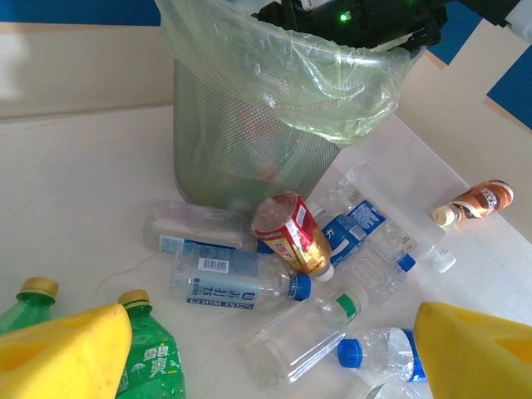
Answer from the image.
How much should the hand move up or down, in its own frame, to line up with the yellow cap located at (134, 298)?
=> Move 15.9 cm down.
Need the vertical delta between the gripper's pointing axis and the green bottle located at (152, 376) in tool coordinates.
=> 17.9 cm down relative to the gripper axis.
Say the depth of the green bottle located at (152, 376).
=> 27.1 cm, roughly.
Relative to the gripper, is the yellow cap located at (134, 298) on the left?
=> Yes
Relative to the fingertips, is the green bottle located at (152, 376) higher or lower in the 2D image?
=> The green bottle located at (152, 376) is lower in the 2D image.
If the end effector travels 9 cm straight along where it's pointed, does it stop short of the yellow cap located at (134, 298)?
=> Yes
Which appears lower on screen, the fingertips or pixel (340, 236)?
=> In the picture, the fingertips appear lower than pixel (340, 236).
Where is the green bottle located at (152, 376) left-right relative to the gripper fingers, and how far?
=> Probably 9.8 cm to the left.
